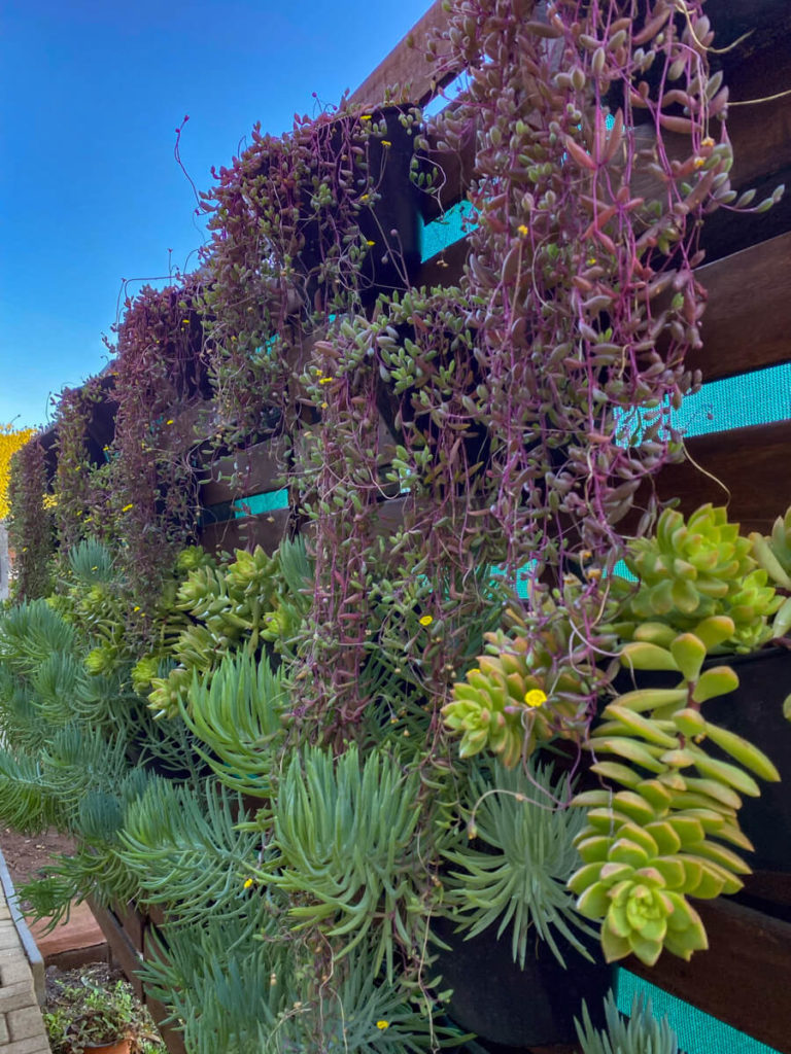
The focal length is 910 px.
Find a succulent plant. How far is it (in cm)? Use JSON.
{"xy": [663, 799], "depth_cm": 59.0}
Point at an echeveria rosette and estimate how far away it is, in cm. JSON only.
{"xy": [522, 690], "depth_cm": 65.2}
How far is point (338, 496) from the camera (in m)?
0.934
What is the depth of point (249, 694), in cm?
96.2
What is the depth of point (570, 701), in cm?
64.4
